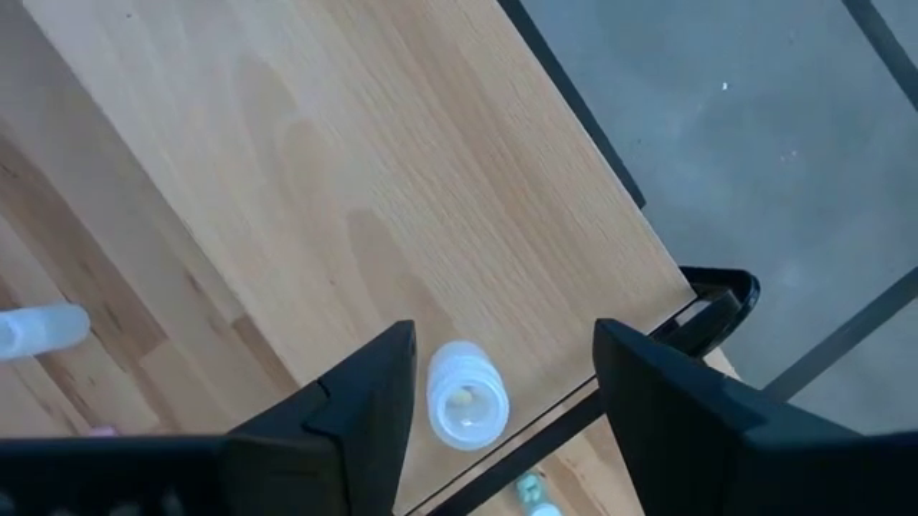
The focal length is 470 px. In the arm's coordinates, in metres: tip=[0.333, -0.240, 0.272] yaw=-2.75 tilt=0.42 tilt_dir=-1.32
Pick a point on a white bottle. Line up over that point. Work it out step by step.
White bottle: pixel (39, 328)
Going straight down, the gripper lands at: (473, 308)
Error right in the picture ≈ -0.290 m
Error up in the picture ≈ -0.020 m
Picture right, in the arm's axes = (cos(yaw), sin(yaw)) = (cos(-2.75), sin(-2.75)) = (-0.924, -0.382)
Picture up, in the arm's axes = (-sin(yaw), cos(yaw)) = (0.382, -0.924)
Move = error right * picture right + error up * picture up = -0.290 * (-0.924, -0.382) + (-0.020) * (0.382, -0.924) = (0.260, 0.129) m
New position = tip + move = (0.333, -0.240) + (0.260, 0.129) = (0.593, -0.111) m
Distance to move = sqrt(0.260^2 + 0.129^2) = 0.290 m
Lined up before moving (within 0.02 m)? 0.290 >= 0.02, so no
